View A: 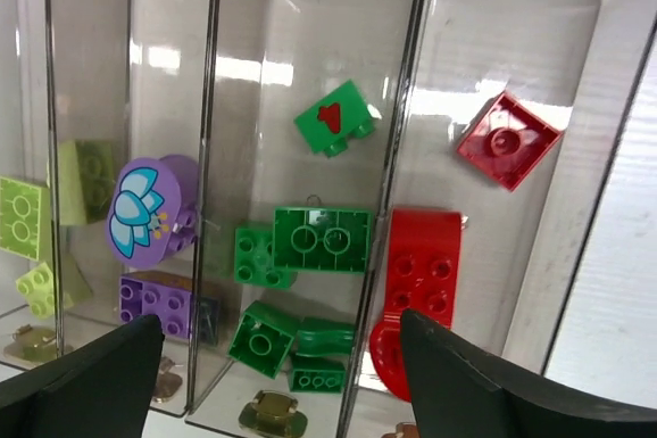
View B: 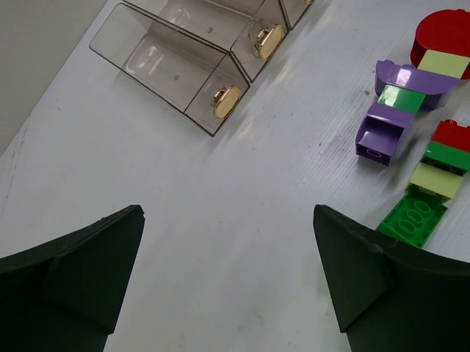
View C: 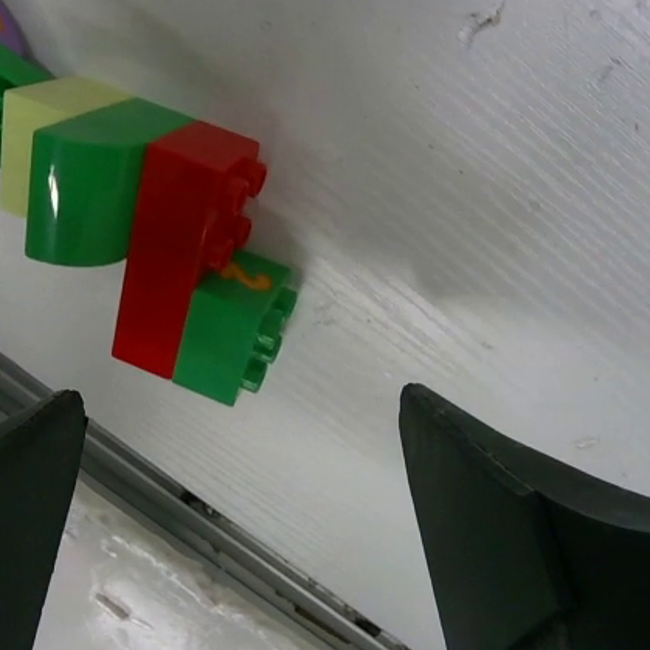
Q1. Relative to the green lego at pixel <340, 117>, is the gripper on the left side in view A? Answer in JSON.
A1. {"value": true}

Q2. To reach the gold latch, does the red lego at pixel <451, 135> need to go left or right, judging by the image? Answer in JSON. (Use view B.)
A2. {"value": "left"}

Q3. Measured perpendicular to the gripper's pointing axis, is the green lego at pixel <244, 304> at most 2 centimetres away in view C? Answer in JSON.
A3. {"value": true}

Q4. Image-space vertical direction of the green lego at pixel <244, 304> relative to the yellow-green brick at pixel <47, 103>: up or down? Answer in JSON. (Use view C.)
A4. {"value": "down"}

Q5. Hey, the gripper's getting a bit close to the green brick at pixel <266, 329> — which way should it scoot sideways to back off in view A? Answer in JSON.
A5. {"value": "right"}

